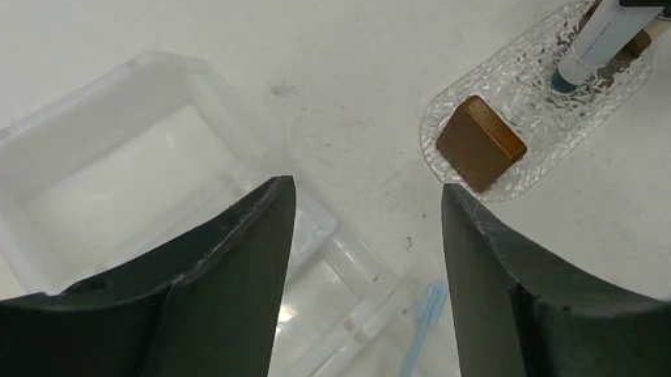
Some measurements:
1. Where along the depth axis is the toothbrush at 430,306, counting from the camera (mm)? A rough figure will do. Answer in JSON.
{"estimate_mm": 349}
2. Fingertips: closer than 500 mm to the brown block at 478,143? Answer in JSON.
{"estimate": true}
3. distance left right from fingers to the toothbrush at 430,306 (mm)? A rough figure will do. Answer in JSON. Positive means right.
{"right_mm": 37}
